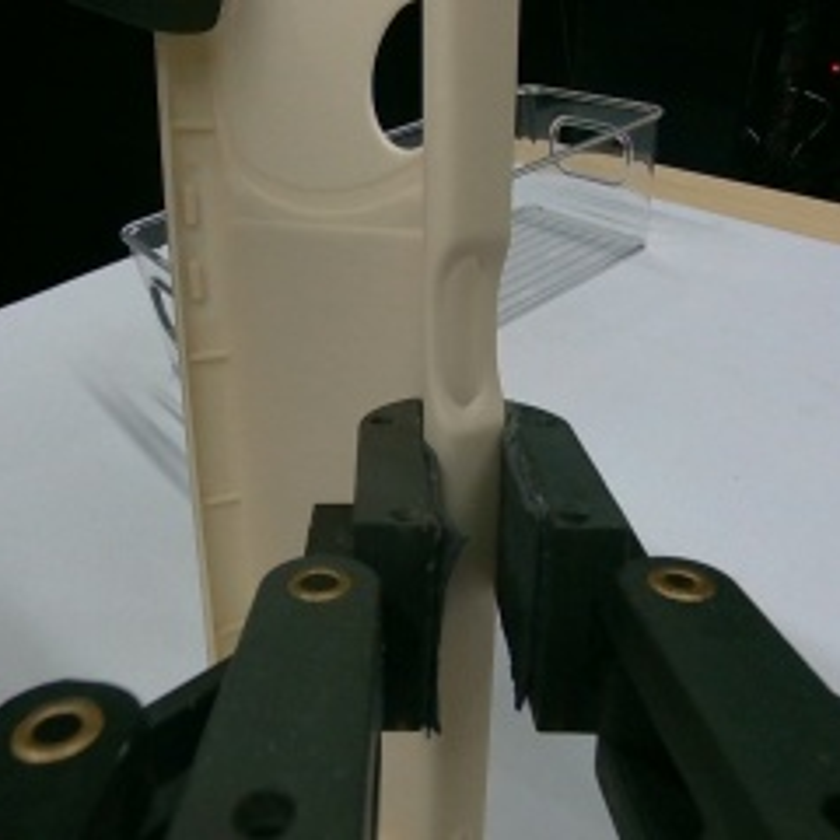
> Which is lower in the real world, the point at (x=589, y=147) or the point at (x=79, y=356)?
The point at (x=79, y=356) is lower.
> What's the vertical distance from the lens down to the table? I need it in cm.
The camera is at 19.2 centimetres.
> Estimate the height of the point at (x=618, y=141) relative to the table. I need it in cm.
Its height is 5.3 centimetres.
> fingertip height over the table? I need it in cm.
I'd estimate 11.8 centimetres.
